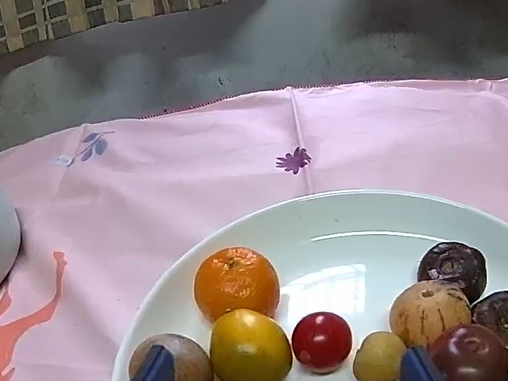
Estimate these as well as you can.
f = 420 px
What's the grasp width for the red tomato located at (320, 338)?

1 inch.

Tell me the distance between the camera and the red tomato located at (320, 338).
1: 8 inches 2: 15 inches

1

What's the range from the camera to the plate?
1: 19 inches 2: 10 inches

2

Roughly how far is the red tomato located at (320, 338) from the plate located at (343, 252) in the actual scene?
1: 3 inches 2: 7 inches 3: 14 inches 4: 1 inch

1

